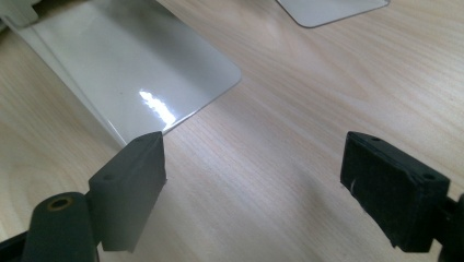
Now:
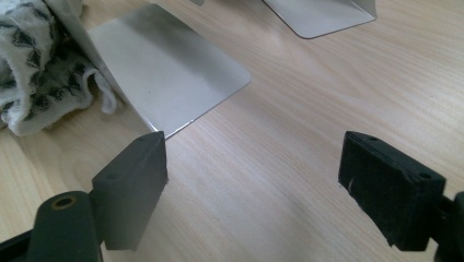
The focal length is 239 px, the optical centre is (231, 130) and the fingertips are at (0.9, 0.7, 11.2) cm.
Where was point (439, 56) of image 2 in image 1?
[460, 49]
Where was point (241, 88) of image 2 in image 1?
[229, 89]
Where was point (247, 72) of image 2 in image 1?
[238, 69]
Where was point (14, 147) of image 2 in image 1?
out of view
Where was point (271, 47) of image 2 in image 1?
[267, 38]
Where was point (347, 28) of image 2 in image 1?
[355, 15]
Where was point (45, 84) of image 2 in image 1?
out of view
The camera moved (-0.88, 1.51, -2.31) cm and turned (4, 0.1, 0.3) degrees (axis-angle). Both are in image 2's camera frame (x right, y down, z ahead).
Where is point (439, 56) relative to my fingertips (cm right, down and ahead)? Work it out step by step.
Match in image 1: (460, 49)
Lens distortion: small
Corrected for the turn = (460, 49) rotated by (-4, -0.1, -0.3) degrees = (454, 66)
Disparity in x = 454 − 439 = 15 px
Pixels from centre = 454 − 231 = 223 px
Depth = (focal length × move right − pixels from centre × move ahead) / disparity = (239 × (-0.88) − 223 × (-2.31)) / 15 = (-210.32 − (-515.13)) / 15 = 304.81 / 15 = 20.3 cm
Right of the camera ≈ 17.9 cm
Down from the camera ≈ -6.4 cm
From the fingertips = (right, down, depth) − fingertips = (17.9, -6.4, 20.3) − (0.9, 0.7, 11.2) = (17.0, -7.1, 9.1) cm
Would the fingertips close on that exact spot? no
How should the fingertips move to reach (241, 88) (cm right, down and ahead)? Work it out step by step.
Match in image 1: (229, 89)
Lens distortion: small
Corrected for the turn = (229, 89) rotated by (-4, -0.1, -0.3) degrees = (228, 106)
Disparity in y = 106 − 88 = 18 px
Pixels from centre = 106 − 130 = -24 px
Depth = (focal length × move down − pixels from centre × move ahead) / disparity = (239 × 1.51 − (-24) × (-2.31)) / 18 = (360.89 − 55.44) / 18 = 305.45 / 18 = 17.0 cm
Right of the camera = (x − centre x) × depth / focal length = (241 − 231) × 17.0 / 239 = 0.7 cm
Down from the camera = (y − centre y) × depth / focal length = (88 − 130) × 17.0 / 239 = -3.0 cm
From the fingertips = (right, down, depth) − fingertips = (0.7, -3.0, 17.0) − (0.9, 0.7, 11.2) = (-0.2, -3.7, 5.8) cm
Would the fingertips close on that exact spot? no
